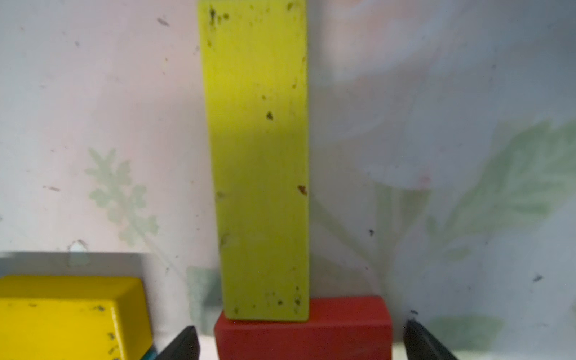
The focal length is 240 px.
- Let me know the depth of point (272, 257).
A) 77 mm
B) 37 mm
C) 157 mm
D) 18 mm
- A
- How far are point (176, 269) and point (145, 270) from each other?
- 13 mm
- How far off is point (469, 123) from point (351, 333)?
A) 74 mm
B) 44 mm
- A
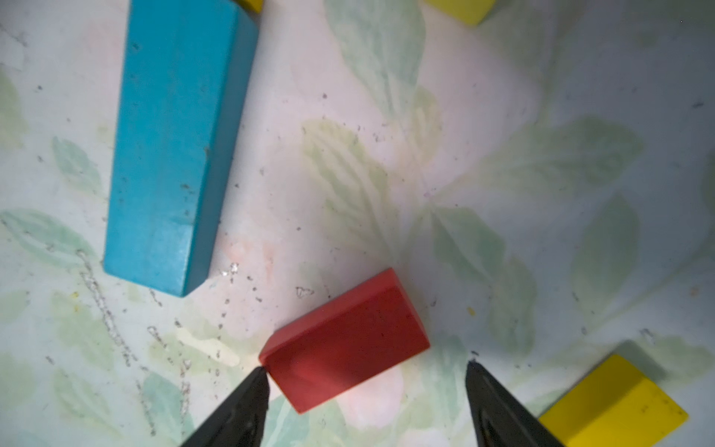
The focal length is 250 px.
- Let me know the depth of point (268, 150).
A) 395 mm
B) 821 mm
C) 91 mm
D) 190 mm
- C
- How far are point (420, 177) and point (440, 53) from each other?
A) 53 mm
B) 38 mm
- B
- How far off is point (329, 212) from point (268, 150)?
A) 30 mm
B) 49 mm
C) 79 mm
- A
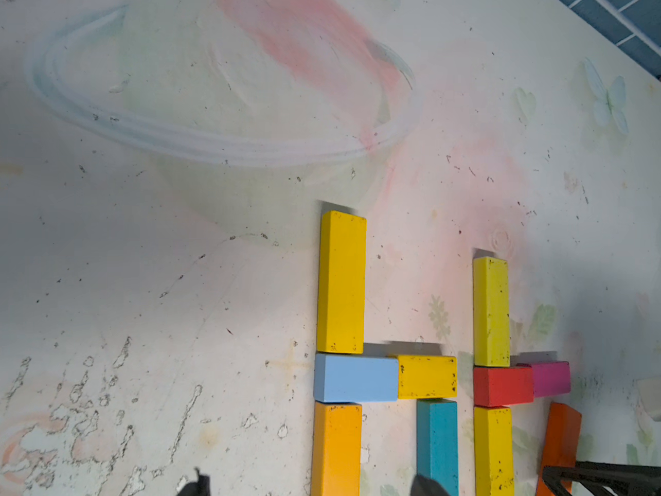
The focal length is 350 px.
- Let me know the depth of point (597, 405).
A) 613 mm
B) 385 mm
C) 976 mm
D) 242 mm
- B
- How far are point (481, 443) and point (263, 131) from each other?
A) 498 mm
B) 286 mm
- B
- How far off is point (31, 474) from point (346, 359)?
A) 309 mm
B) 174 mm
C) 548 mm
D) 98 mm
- B
